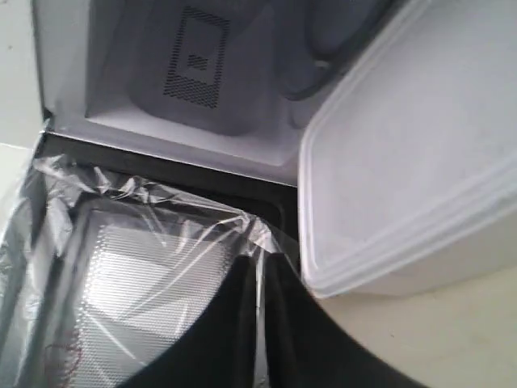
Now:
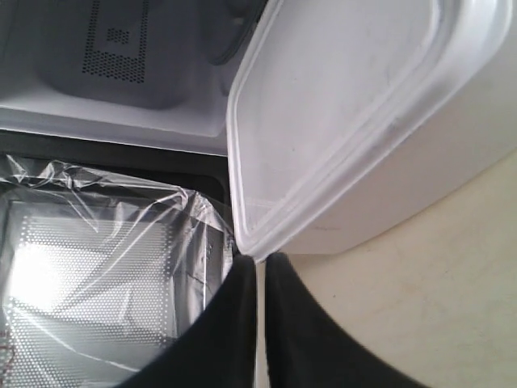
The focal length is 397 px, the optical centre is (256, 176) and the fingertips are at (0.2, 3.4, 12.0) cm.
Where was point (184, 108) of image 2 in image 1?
[252, 136]
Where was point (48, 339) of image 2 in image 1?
[111, 344]
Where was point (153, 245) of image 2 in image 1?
[213, 264]
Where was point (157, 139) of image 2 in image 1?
[224, 163]
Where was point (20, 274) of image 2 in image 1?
[93, 279]
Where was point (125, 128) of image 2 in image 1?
[196, 151]
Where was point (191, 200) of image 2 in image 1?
[252, 224]
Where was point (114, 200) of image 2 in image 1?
[182, 218]
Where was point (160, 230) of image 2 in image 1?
[220, 250]
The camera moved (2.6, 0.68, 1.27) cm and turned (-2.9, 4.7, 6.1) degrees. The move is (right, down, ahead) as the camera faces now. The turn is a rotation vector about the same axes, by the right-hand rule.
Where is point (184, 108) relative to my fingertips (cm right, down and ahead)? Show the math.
Match in image 1: (252, 136)
Lens distortion: small
Corrected for the turn = (252, 136) rotated by (2.9, -4.7, -6.1) degrees = (214, 118)
Shift in x = 214 − 184 = 30 px
Pixels from centre = 214 − 256 = -42 px
Depth = (focal length × move right − pixels from centre × move ahead) ÷ shift = (397 × 2.6 − (-42) × 1.27) ÷ 30 = (1032.2 − (-53.34)) ÷ 30 = 1085.54 ÷ 30 = 36.2 cm
Right of the camera = (x − centre x) × depth ÷ focal length = (184 − 256) × 36.2 ÷ 397 = -6.6 cm
Down from the camera = (y − centre y) × depth ÷ focal length = (108 − 176) × 36.2 ÷ 397 = -6.2 cm
From the fingertips = (right, down, depth) − fingertips = (-6.6, -6.2, 36.2) − (0.2, 3.4, 12.0) = (-6.8, -9.6, 24.2) cm
Between the fingers? no
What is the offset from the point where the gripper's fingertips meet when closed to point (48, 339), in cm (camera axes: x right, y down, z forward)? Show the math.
Match in image 1: (111, 344)
Lens distortion: small
Corrected for the turn = (111, 344) rotated by (2.9, -4.7, -6.1) degrees = (95, 342)
Shift in x = 95 − 48 = 47 px
Pixels from centre = 95 − 256 = -161 px
Depth = (focal length × move right − pixels from centre × move ahead) ÷ shift = (397 × 2.6 − (-161) × 1.27) ÷ 47 = (1032.2 − (-204.47)) ÷ 47 = 1236.67 ÷ 47 = 26.3 cm
Right of the camera ≈ -13.7 cm
Down from the camera ≈ 10.6 cm
From the fingertips = (right, down, depth) − fingertips = (-13.7, 10.6, 26.3) − (0.2, 3.4, 12.0) = (-13.9, 7.2, 14.3) cm
Between the fingers? no
